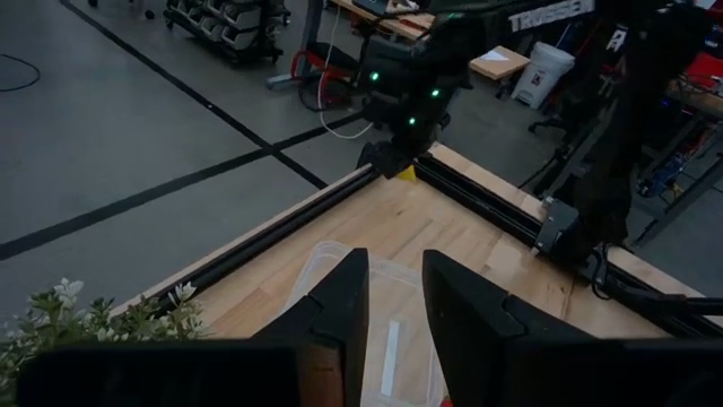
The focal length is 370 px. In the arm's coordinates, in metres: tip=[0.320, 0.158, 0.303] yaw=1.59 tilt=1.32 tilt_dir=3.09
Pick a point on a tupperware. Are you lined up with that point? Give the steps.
Tupperware: pixel (322, 259)
Going straight down, the gripper lands: below the picture
Offset right in the picture ~ 0.007 m
Offset up in the picture ~ 0.255 m
Picture right, in the arm's axes = (cos(yaw), sin(yaw)) = (cos(1.59), sin(1.59)) = (-0.019, 1.000)
Picture up, in the arm's axes = (-sin(yaw), cos(yaw)) = (-1.000, -0.019)
Move = offset right * picture right + offset up * picture up = 0.007 * (-0.019, 1.000) + 0.255 * (-1.000, -0.019) = (-0.255, 0.002) m
Goal = tip + move = (0.320, 0.158) + (-0.255, 0.002) = (0.065, 0.160) m
Length of the move = sqrt((-0.255)**2 + 0.002**2) = 0.255 m
Lined up (within 0.02 m)? 0.255 >= 0.02, so no
